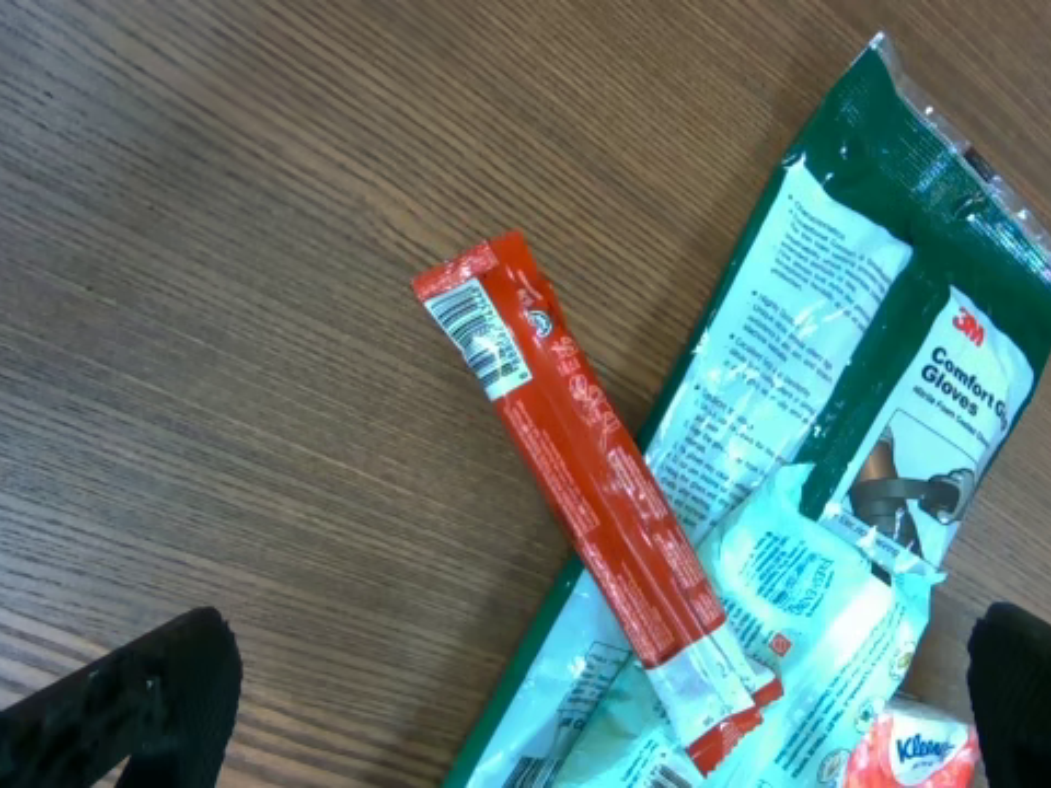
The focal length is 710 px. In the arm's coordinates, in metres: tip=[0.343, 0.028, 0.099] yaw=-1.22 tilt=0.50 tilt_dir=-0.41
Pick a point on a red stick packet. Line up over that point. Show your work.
Red stick packet: pixel (487, 296)
Spot straight below the gripper: (462, 476)
Offset right in the image ≈ 0.006 m
Offset up in the image ≈ 0.050 m
Image right, in the arm's axes = (cos(yaw), sin(yaw)) = (cos(-1.22), sin(-1.22)) = (0.344, -0.939)
Image up, in the arm's axes = (-sin(yaw), cos(yaw)) = (0.939, 0.344)
Move = offset right × image right + offset up × image up = 0.006 × (0.344, -0.939) + 0.050 × (0.939, 0.344) = (0.049, 0.012) m
New position = tip + move = (0.343, 0.028) + (0.049, 0.012) = (0.392, 0.040) m
Length of the move = √(0.049² + 0.012²) = 0.050 m
Lined up already (within 0.02 m)? 0.050 ≥ 0.02, so no
